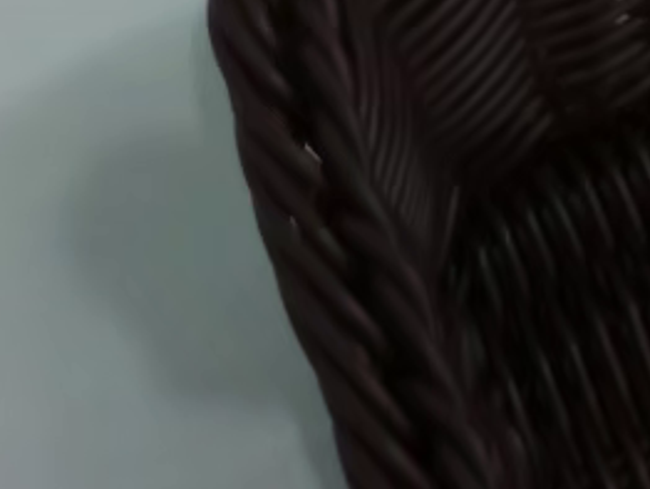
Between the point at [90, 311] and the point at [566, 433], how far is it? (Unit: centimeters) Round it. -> Best guess: 13 centimeters.
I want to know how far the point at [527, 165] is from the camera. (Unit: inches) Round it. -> I'd say 17 inches.
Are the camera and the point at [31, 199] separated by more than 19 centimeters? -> Yes.
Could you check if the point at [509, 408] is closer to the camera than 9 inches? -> No.
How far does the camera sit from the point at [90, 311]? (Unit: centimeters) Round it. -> The camera is 41 centimeters from the point at [90, 311].
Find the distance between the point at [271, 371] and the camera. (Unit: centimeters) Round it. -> 41 centimeters or so.
